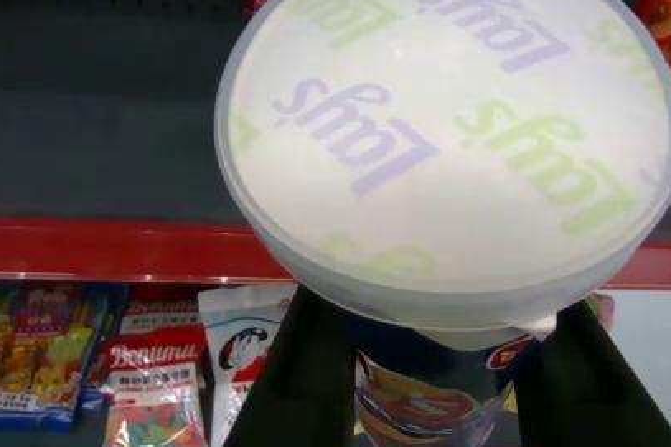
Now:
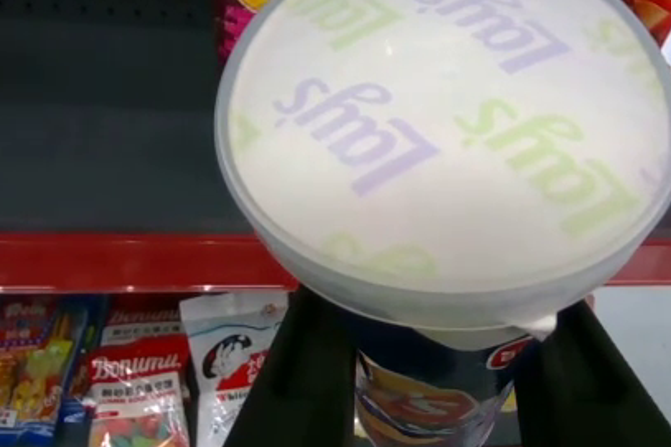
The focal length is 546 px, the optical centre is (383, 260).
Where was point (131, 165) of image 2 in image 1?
[155, 155]
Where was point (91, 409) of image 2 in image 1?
[109, 397]
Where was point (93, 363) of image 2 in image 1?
[112, 351]
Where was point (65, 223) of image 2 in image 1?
[89, 211]
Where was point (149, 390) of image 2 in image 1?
[166, 379]
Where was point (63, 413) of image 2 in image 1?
[82, 399]
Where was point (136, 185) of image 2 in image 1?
[160, 175]
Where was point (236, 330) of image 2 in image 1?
[253, 323]
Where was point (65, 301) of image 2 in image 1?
[85, 288]
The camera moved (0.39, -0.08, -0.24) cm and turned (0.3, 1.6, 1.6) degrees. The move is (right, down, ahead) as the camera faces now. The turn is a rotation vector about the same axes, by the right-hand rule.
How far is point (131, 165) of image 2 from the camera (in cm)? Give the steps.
Match in image 1: (155, 155)
Lens distortion: small
Corrected for the turn = (155, 155) rotated by (-0.3, -1.6, -1.6) degrees = (134, 163)
Parallax in x = 134 − 131 = 3 px, too small to triangulate
Estimated depth ≈ 39.1 cm
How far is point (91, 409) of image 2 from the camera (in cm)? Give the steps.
Match in image 1: (109, 397)
Lens distortion: small
Corrected for the turn = (109, 397) rotated by (-0.3, -1.6, -1.6) degrees = (93, 410)
Parallax in x = 93 − 91 = 2 px, too small to triangulate
Estimated depth ≈ 67.2 cm
